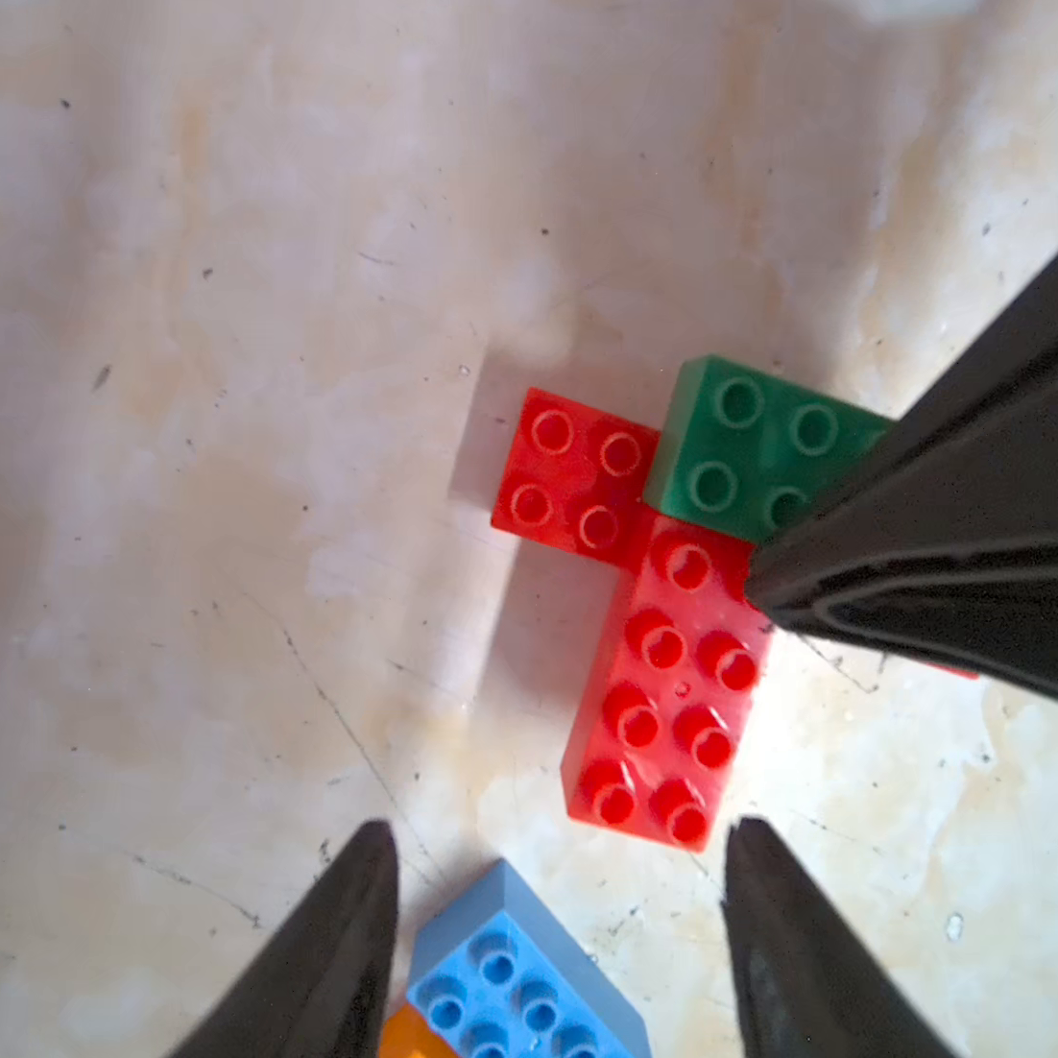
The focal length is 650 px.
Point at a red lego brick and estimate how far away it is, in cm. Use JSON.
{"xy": [579, 463], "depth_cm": 14.9}
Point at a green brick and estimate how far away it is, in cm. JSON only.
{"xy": [757, 439], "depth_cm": 13.3}
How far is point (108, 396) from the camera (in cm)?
15.4
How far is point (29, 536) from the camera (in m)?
0.156
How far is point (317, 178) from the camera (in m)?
0.152
